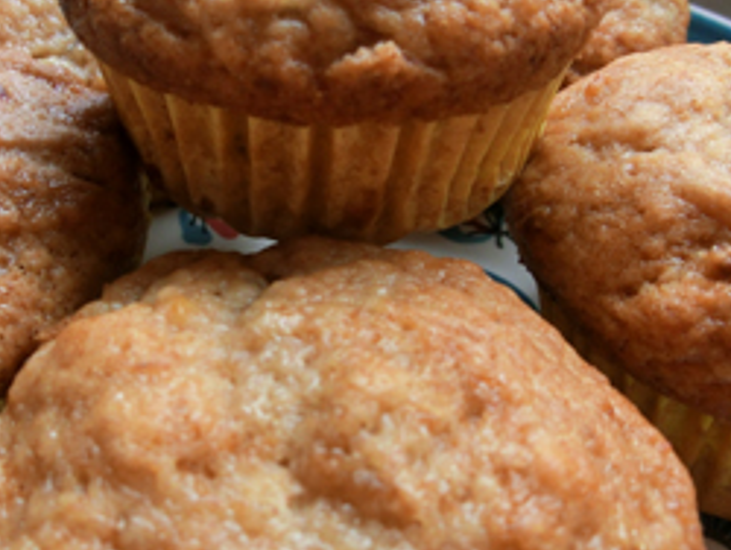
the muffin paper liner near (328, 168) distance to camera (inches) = 7.9
